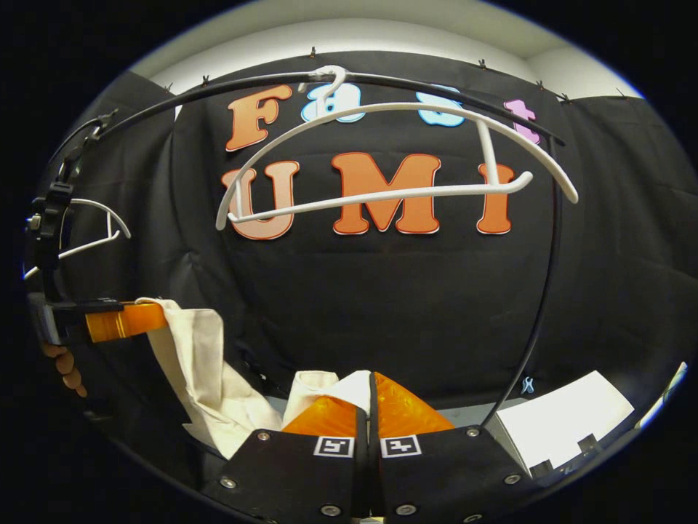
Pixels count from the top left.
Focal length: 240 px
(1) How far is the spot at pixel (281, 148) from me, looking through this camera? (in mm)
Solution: 736 mm
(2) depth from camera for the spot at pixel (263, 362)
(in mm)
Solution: 1121 mm
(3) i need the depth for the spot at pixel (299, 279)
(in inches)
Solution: 34.6 in
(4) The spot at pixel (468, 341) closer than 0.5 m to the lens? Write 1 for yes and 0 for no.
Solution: 0
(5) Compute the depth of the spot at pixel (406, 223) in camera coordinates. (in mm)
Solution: 783 mm
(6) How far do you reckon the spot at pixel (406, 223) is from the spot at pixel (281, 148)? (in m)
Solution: 0.561 m
